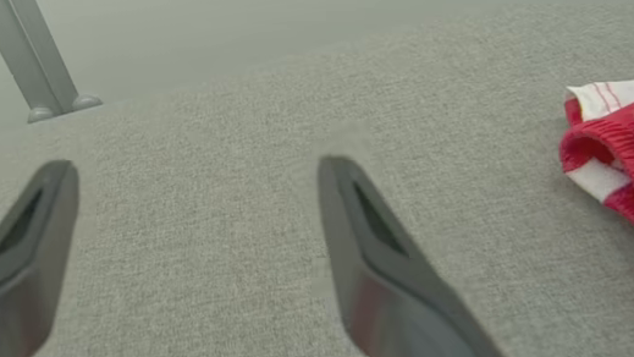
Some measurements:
Q: What distance is pixel (x=215, y=338) from the camera at?
(A) 34.6 in
(B) 5.0 in
(C) 18.2 in
(D) 9.6 in
A: D
Q: Is pixel (x=572, y=5) farther from the camera than pixel (x=503, y=234), or is it the other way around?
(A) pixel (x=503, y=234)
(B) pixel (x=572, y=5)
A: B
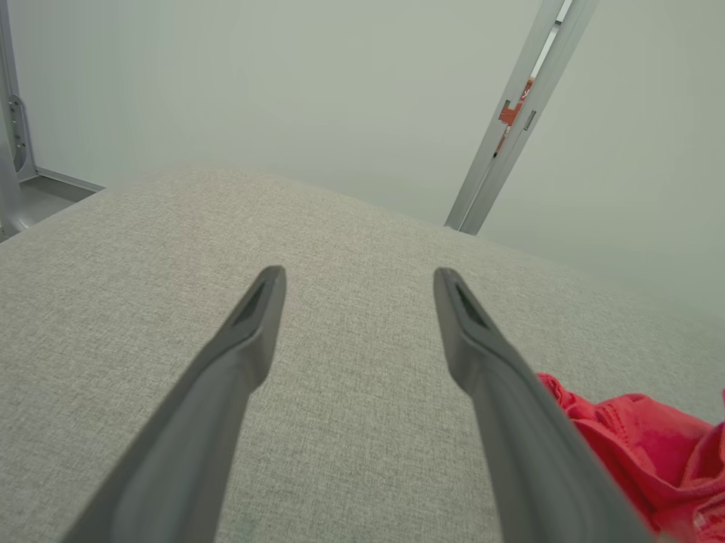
Q: What distance is pixel (x=67, y=355) from the camera at?
(A) 3.7 in
(B) 7.8 in
A: B
Q: Is pixel (x=542, y=53) farther from the camera than pixel (x=584, y=353), or is it the other way around?
(A) pixel (x=542, y=53)
(B) pixel (x=584, y=353)
A: A
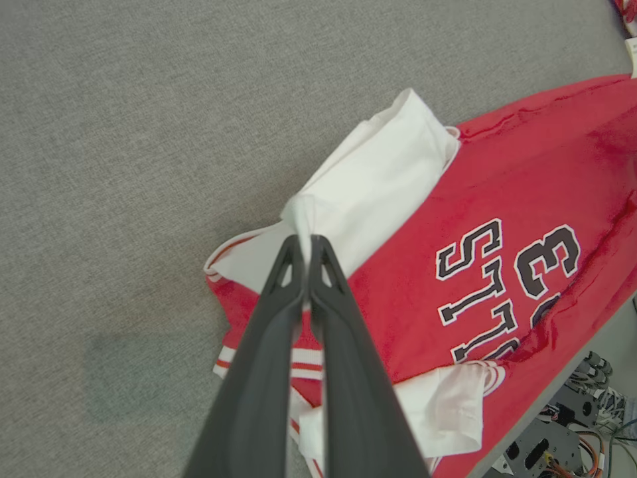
Q: What distance is pixel (x=244, y=81) from the camera at?
(A) 5.4 in
(B) 18.4 in
(C) 8.1 in
(D) 12.2 in
A: C
Q: Is pixel (x=397, y=166) farther from the camera than pixel (x=296, y=77), or is it the other way around?
(A) pixel (x=296, y=77)
(B) pixel (x=397, y=166)
A: A
